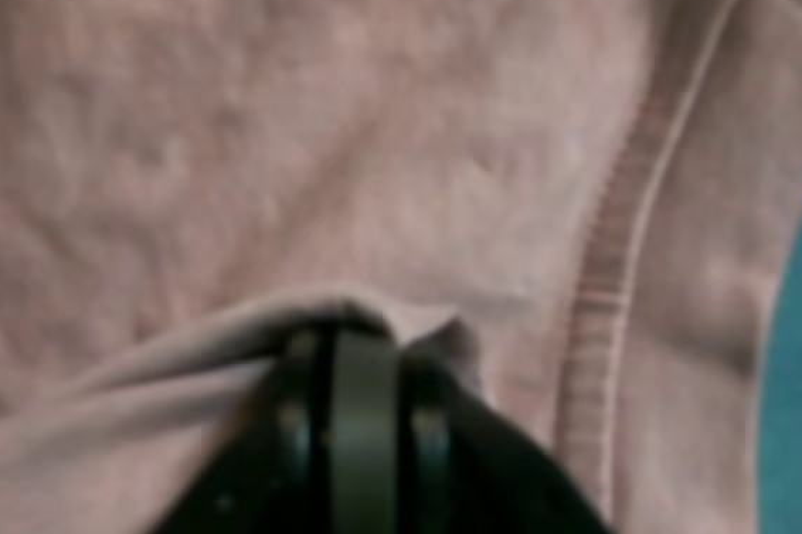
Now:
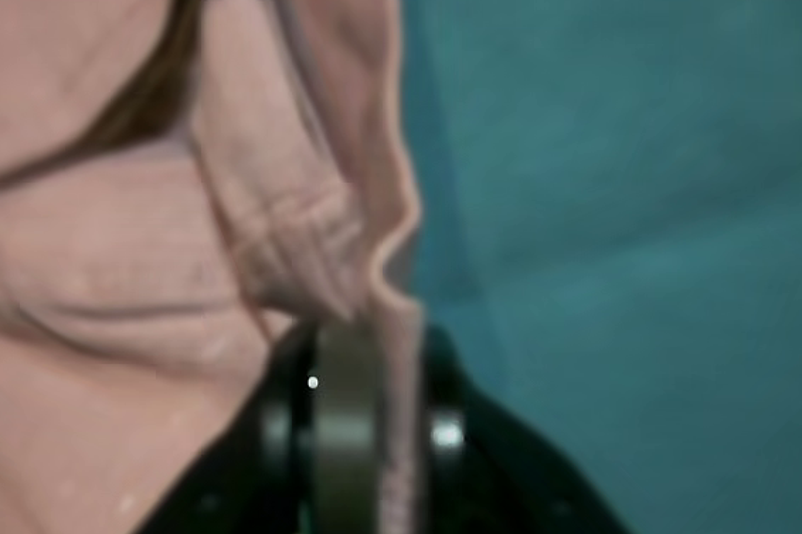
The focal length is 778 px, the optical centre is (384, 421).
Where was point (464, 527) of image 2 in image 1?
on the gripper
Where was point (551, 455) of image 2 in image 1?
on the gripper
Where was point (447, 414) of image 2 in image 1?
on the gripper
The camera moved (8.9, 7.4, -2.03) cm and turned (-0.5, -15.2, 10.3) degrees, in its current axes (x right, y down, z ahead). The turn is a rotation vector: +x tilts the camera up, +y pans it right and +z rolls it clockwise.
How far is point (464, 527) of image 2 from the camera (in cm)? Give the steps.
Same point in image 1: it moves with the camera, so can't triangulate
Depth by eye ~ 9.1 cm
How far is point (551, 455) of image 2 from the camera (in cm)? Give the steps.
Same point in image 1: it moves with the camera, so can't triangulate
Depth by eye ~ 8.7 cm
